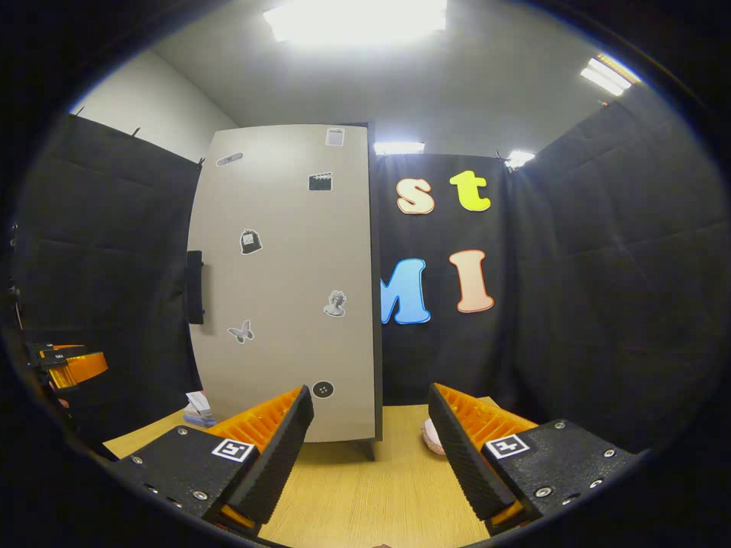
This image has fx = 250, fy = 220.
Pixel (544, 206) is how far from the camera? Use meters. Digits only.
0.833
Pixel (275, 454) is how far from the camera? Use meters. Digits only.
0.067
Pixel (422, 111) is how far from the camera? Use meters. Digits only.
1.868
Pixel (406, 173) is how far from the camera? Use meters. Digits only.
1.179
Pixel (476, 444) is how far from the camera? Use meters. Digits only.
0.068
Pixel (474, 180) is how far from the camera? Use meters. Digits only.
1.132
